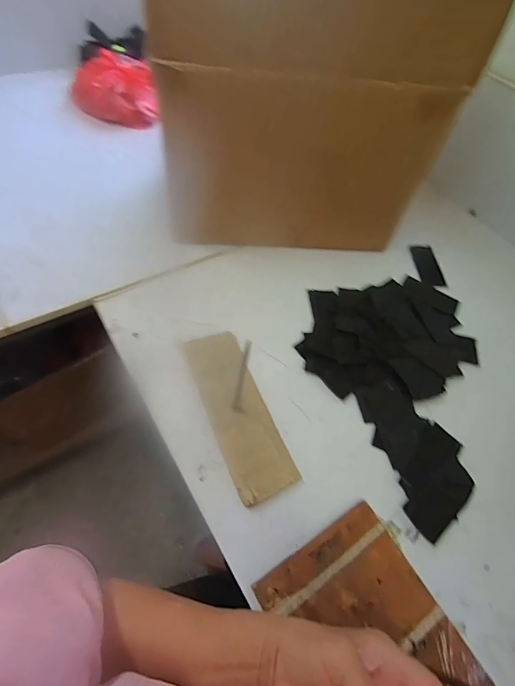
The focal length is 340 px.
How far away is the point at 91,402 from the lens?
1061mm

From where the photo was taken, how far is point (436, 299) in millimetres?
676

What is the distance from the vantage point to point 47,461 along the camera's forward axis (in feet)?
3.646

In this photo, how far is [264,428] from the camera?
484mm

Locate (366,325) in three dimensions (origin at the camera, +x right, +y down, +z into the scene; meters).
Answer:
(0.191, -0.030, 0.599)

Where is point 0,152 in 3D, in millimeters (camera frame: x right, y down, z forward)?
(-759, -561, 1007)

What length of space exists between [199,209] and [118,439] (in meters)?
0.843

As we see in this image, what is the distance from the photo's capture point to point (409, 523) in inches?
17.83

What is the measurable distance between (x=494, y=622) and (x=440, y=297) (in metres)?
0.513

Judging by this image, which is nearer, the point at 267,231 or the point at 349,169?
the point at 349,169

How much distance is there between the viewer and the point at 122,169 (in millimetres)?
1176

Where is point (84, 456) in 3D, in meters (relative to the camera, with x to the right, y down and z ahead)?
(-0.575, 0.377, 1.137)

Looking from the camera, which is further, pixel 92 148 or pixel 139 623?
pixel 92 148

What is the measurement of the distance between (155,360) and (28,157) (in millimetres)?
940

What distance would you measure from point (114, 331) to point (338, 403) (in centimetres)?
38.4

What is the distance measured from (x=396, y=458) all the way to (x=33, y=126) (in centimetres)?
132.3

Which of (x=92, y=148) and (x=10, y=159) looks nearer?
(x=10, y=159)

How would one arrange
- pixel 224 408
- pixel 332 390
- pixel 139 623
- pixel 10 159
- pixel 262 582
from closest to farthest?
pixel 139 623 < pixel 262 582 < pixel 224 408 < pixel 332 390 < pixel 10 159

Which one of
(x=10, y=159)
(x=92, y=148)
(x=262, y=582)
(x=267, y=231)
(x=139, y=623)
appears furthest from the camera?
(x=92, y=148)

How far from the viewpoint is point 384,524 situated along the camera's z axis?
44.8 cm

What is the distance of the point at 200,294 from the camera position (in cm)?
62.6

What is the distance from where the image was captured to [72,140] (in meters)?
1.098

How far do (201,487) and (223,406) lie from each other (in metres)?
0.110
